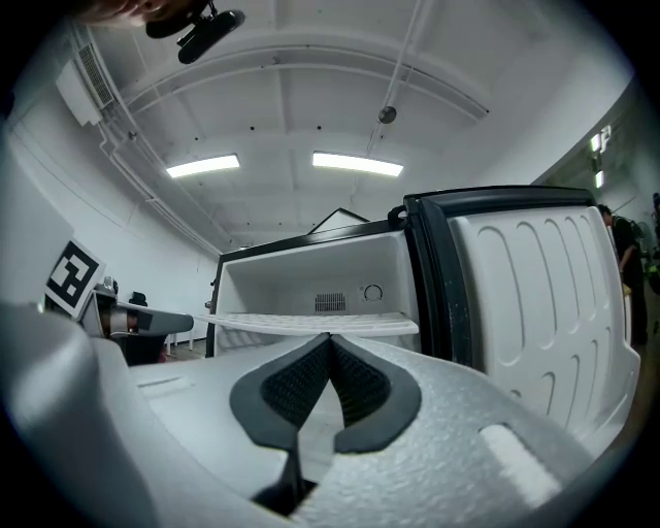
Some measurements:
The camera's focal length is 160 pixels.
For this image, determine the depth of the spot at pixel [260, 227].
[a] 2.54 meters
[b] 4.43 meters
[c] 1.45 meters
[d] 0.83 meters
-> b
The spot at pixel [448, 162] from the spot at pixel [186, 273], distance?
[a] 13.55 meters
[b] 6.24 meters
[c] 9.19 meters
-> b
For this image, determine the depth of the spot at pixel [232, 173].
[a] 4.59 meters
[b] 1.47 meters
[c] 0.83 meters
[d] 2.60 meters
-> d
If I drew a straight line from the spot at pixel [269, 210] to the spot at pixel [260, 227], how long would it be?
[a] 0.87 meters
[b] 0.40 meters
[c] 1.88 meters
-> a
How far off is the spot at pixel [269, 210] from whoever took this picture?
[a] 3.82 meters
[b] 5.44 meters
[c] 2.68 meters
[d] 1.88 meters
-> a
which one closer to camera, the spot at pixel [374, 122] or the spot at pixel [466, 202]?
[a] the spot at pixel [374, 122]
[b] the spot at pixel [466, 202]
-> b
What's the length of the vector from the spot at pixel [374, 122] to the spot at pixel [232, 173]?
[a] 1.27 meters
[b] 0.59 meters
[c] 2.74 meters
-> c
Estimate how far from the lens the spot at pixel [186, 273] is.
[a] 3.15 meters
[b] 6.48 meters
-> a
